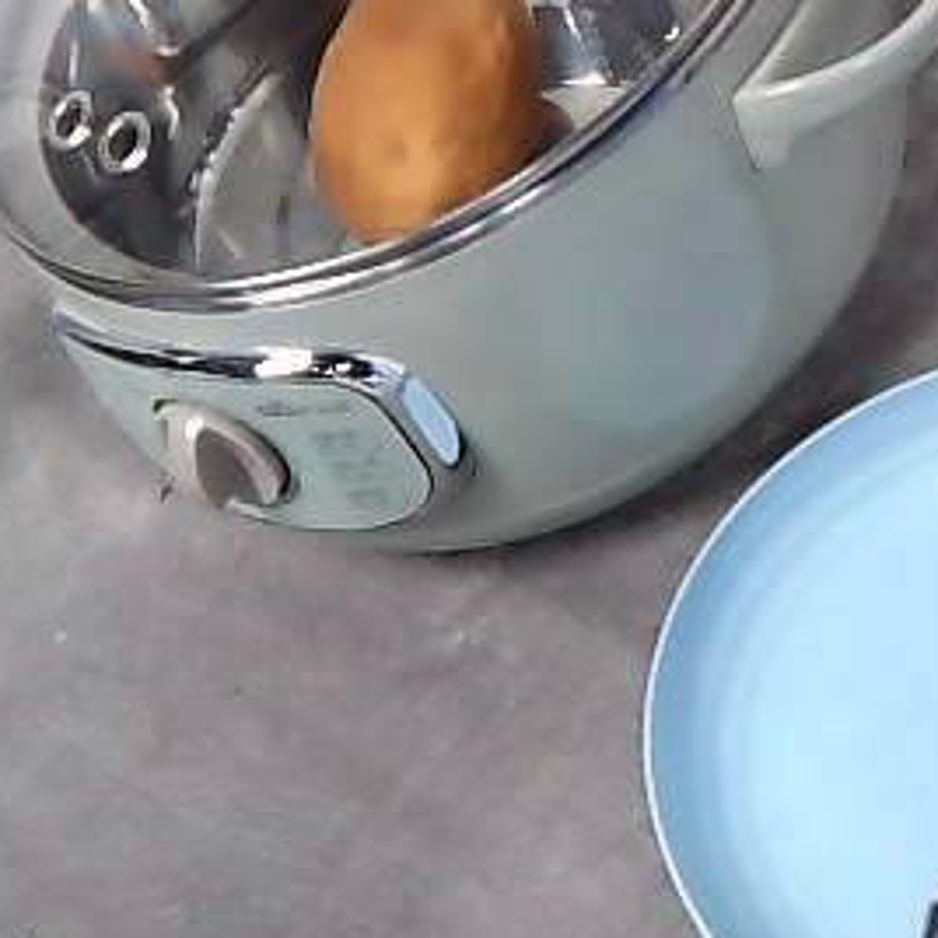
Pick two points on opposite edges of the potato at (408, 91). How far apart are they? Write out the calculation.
Physical span ≈ 6.8 cm
Endpoints: (313, 137), (534, 31)
Span in pixels = √((534 − 313)² + (137 − 31)²) = 245 px
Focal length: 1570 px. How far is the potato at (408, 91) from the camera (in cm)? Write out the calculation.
Distance = focal length × physical span / span in pixels = 1570 × 6.8 / 245 = 43.6 cm
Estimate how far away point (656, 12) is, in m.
0.465
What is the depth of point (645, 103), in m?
0.341
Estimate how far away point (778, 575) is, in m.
0.415
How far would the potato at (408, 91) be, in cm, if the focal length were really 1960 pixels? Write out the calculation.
Distance = focal length × physical span / span in pixels = 1960 × 6.8 / 245 = 54.4 cm
